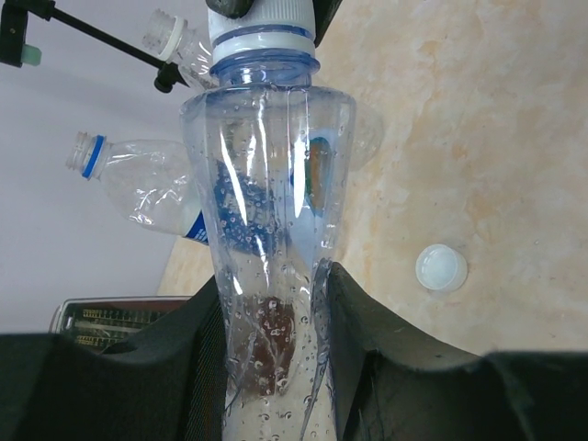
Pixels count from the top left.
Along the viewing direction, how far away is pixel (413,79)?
Roughly 0.350 meters.
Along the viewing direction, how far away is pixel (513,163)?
Roughly 0.259 meters.
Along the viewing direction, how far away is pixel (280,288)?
Roughly 0.109 meters.
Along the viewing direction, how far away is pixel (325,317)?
Roughly 0.117 meters.
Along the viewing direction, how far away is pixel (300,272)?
Roughly 0.110 meters.
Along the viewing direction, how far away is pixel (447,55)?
Roughly 0.327 meters.
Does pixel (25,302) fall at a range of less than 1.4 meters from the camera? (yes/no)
yes
